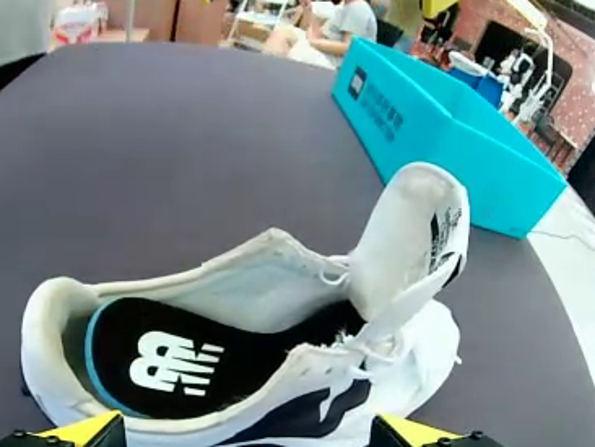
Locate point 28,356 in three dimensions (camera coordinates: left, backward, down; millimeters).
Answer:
(96, -87, 43)

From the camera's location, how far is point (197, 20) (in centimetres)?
252.2

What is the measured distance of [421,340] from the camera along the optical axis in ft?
0.662

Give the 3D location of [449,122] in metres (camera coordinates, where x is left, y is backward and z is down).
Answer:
(-0.173, -0.353, -0.121)

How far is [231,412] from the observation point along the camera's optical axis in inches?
4.59

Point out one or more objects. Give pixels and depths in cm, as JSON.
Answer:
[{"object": "dark insole", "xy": [171, 366], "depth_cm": 14.0}]

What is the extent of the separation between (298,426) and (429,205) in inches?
4.79

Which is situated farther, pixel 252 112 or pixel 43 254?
pixel 252 112

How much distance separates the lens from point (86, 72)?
0.524m

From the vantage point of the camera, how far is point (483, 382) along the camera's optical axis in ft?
0.906

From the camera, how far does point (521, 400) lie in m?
0.275

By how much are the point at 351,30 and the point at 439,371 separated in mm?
1988

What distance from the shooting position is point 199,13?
2484mm

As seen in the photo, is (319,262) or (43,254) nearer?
(319,262)

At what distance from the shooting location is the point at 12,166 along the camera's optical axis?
0.297m

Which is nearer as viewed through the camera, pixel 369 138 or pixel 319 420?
pixel 319 420

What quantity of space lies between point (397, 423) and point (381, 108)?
1.562 feet

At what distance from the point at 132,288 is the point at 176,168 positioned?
24.3 cm
